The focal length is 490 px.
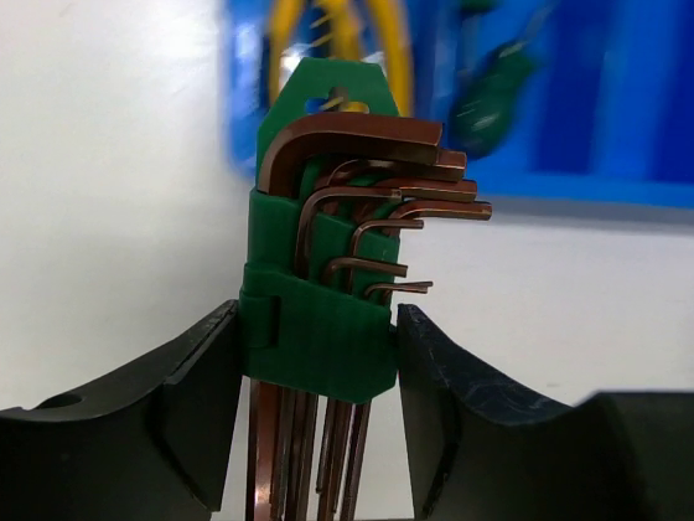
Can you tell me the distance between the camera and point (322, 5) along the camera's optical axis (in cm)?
24.1

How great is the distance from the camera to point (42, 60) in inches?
9.44

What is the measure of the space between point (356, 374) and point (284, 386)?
0.020 meters

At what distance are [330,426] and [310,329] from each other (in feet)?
0.109

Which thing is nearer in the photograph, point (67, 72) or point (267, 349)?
point (267, 349)

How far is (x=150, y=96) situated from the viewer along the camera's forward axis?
0.252m

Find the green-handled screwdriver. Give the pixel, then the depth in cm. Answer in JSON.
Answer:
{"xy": [498, 76], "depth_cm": 25.9}

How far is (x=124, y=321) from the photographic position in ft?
0.896

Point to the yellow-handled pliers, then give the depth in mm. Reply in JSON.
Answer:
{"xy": [336, 19], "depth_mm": 243}

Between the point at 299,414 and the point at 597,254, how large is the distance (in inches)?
10.03

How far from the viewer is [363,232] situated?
0.425 feet

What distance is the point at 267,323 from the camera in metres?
0.127

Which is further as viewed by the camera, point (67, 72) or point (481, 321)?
point (481, 321)

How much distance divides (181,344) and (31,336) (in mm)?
213

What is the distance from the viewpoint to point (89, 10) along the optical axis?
239 mm

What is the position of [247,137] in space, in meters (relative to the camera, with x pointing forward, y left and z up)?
(0.249, 0.051, 0.063)

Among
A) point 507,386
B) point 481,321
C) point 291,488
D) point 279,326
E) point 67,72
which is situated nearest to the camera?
point 507,386

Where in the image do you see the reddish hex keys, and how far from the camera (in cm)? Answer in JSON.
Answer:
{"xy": [367, 267], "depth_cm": 13.1}

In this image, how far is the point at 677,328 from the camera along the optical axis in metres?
0.342

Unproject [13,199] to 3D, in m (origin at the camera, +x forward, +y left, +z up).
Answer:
(0.250, 0.175, 0.032)
